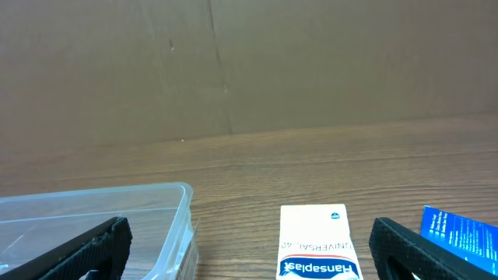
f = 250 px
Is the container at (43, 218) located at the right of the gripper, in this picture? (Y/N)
N.
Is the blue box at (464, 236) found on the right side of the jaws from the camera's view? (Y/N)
Y.
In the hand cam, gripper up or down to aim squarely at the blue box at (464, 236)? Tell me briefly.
Go down.
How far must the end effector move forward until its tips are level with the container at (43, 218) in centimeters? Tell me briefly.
About 16.8 cm, forward only.
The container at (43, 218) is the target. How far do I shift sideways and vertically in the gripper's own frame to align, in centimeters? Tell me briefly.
It's 25.3 cm to the left and 14.8 cm down.
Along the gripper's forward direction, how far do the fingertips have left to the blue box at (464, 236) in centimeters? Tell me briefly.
12.5 cm more.
